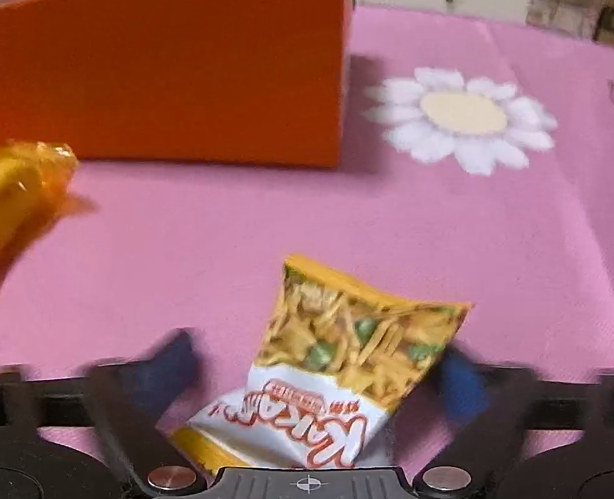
[INFO] pixel <476, 315> observed depth: 18 cm
[INFO] larger camera distance pixel <151, 77> or pixel <428, 62>: pixel <428, 62>
[INFO] closer to camera (pixel <515, 128> vs pixel <139, 123>): pixel <139, 123>
[INFO] camera depth of pixel <445, 220>: 22 cm
[INFO] pixel <151, 77> distance from pixel <445, 220>: 16 cm
